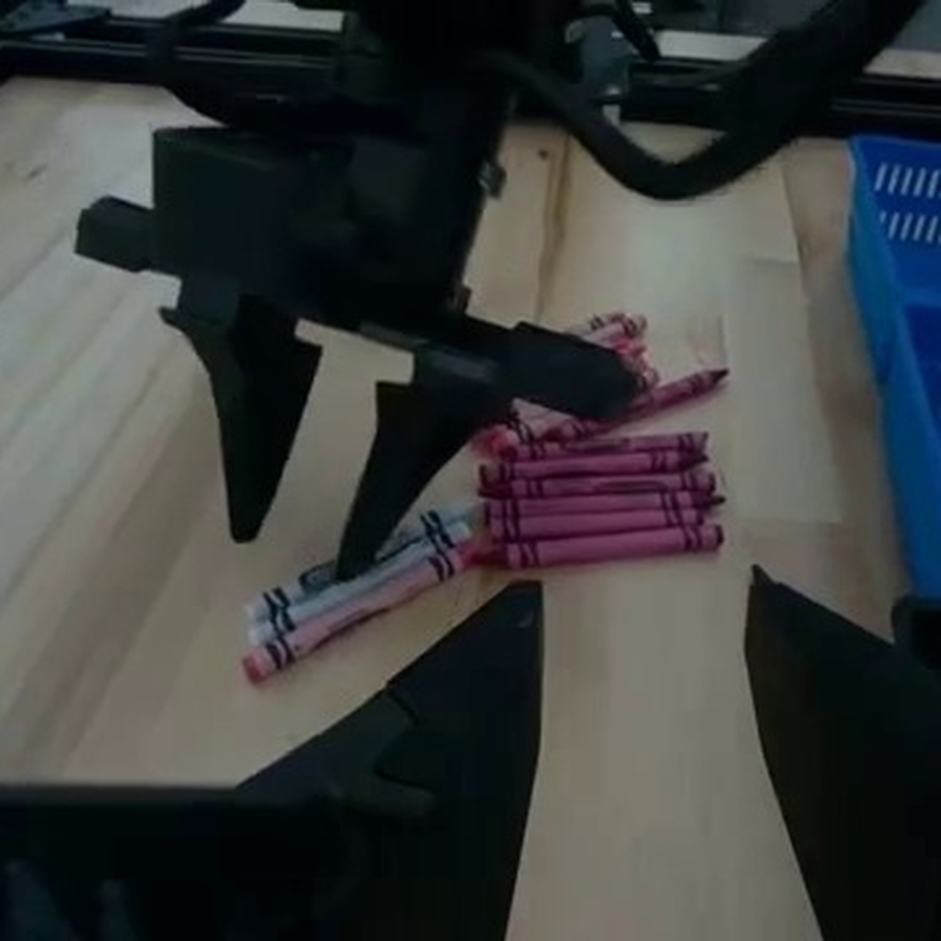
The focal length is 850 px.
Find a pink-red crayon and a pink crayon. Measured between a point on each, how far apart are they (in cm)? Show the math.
Pink-red crayon: pixel (678, 539), depth ≈ 31.1 cm
Pink crayon: pixel (288, 649), depth ≈ 27.3 cm
Gap in the image plane ≈ 13.4 cm
Depth gap = 31.1 - 27.3 = 3.8 cm
Total distance = sqrt(gap in the image plane^2 + depth gap^2) = sqrt(13.4^2 + 3.8^2) = 13.9 cm
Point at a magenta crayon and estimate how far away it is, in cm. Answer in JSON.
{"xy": [649, 443], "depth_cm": 34.4}
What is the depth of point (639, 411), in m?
0.361
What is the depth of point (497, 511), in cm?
31.5
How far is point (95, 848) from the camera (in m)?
0.035
